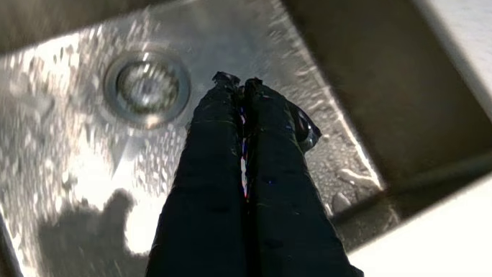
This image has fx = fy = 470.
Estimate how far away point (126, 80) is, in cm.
62.1
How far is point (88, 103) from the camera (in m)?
0.607
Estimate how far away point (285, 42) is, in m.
0.660
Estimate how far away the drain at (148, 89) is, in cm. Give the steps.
Real span ≈ 11.3 cm
Opposite edges: (103, 89), (189, 89)
Apparent span = 189 - 103 = 86 px
Depth = focal length × real span / apparent span = 470 × 11.3 / 86 = 61.8 cm
